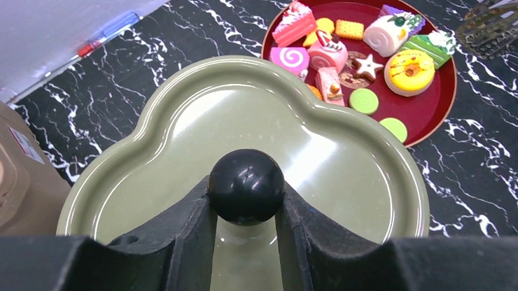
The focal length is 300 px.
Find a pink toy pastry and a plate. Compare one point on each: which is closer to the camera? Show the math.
Pink toy pastry: pixel (296, 25), depth ≈ 47.6 cm
Plate: pixel (349, 3), depth ≈ 53.3 cm
Depths: 47.6 < 53.3
Answer: pink toy pastry
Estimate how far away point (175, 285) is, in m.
0.066
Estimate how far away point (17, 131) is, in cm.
39.1
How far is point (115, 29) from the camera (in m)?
0.515
